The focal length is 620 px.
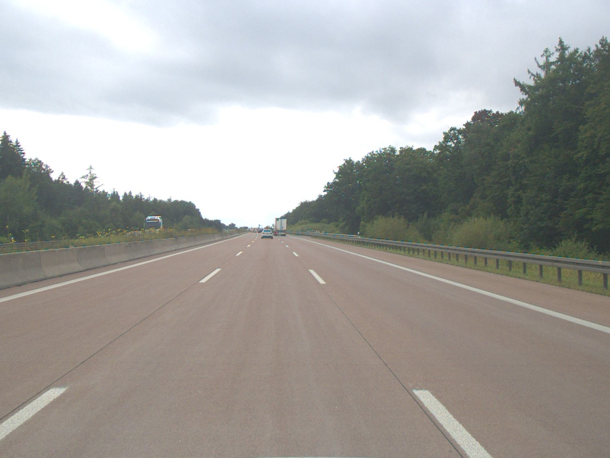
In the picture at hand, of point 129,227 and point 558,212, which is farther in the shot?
point 558,212

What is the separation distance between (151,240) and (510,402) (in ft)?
101

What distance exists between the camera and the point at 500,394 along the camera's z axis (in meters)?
5.94

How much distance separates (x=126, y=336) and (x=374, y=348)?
346cm

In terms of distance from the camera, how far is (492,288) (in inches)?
665

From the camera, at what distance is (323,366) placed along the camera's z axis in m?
7.12

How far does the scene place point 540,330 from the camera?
32.4 ft

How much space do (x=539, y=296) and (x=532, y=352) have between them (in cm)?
724

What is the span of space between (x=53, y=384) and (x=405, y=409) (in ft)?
11.2

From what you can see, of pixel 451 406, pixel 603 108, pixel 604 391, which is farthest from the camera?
pixel 603 108

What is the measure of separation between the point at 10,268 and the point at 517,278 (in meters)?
14.9

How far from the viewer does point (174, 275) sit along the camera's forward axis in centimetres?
2001

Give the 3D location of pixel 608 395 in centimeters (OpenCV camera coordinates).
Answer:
(287, 150, 600)

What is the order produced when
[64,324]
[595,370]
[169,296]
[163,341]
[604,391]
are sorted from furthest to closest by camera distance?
[169,296]
[64,324]
[163,341]
[595,370]
[604,391]

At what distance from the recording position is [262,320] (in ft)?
34.5

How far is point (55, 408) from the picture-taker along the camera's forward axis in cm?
527

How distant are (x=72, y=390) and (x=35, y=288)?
1066cm

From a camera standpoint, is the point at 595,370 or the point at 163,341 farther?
the point at 163,341

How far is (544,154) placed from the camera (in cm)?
6466

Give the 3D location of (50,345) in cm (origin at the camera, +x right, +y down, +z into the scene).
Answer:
(-329, 143, 800)

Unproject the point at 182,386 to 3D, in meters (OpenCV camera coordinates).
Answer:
(-1.20, 1.46, 6.06)

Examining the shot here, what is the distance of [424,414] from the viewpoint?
5.27m

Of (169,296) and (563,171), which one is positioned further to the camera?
(563,171)
